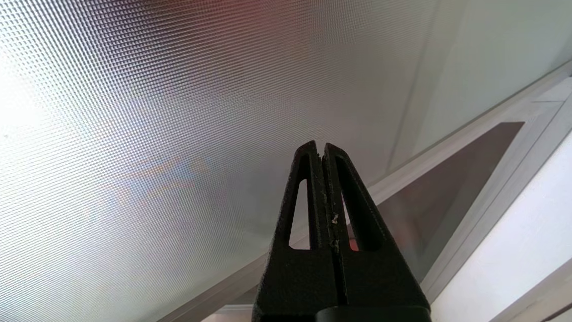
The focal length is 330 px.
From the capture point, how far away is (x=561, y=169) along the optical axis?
0.498 metres

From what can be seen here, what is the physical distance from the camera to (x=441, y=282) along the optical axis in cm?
88.3

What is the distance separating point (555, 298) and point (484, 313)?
199mm

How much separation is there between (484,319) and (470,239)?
0.182 meters

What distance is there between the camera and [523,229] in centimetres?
58.4

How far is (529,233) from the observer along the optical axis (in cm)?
56.9

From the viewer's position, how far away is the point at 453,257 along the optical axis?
30.31 inches

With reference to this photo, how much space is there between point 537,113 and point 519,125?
2.8cm

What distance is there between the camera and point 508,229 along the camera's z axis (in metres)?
0.630

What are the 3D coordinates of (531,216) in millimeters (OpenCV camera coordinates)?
(437, 98, 565)

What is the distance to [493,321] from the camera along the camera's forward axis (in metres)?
0.675

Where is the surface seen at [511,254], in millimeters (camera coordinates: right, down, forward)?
(438, 181, 620)

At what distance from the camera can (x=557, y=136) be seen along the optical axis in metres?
0.488

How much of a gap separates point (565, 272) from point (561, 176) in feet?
0.504

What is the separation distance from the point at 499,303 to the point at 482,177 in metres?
0.298

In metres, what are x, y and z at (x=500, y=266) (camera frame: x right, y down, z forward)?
(0.439, 0.217, 0.653)

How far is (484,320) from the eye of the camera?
0.712 meters
